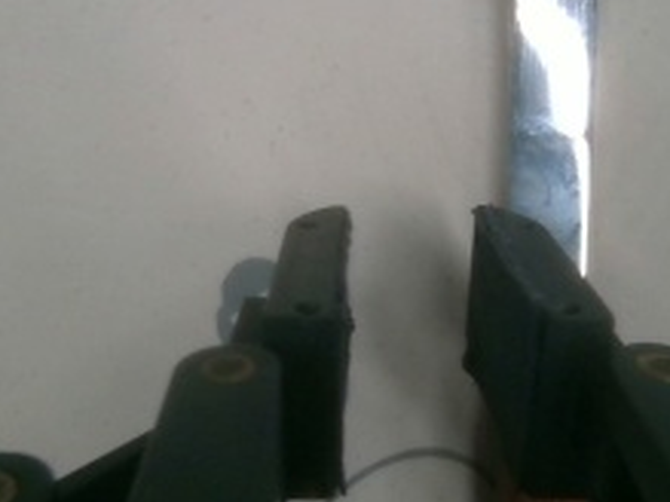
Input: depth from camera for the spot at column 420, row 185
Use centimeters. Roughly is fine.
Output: 12 centimeters
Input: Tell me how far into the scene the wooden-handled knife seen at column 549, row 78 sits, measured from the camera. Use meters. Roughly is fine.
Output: 0.12 meters
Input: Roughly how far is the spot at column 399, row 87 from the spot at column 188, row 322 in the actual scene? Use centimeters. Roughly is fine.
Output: 6 centimeters
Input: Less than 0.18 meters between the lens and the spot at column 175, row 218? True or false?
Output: true
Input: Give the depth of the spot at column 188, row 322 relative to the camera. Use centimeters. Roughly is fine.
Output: 12 centimeters
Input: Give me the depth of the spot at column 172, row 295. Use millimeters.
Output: 120 millimeters
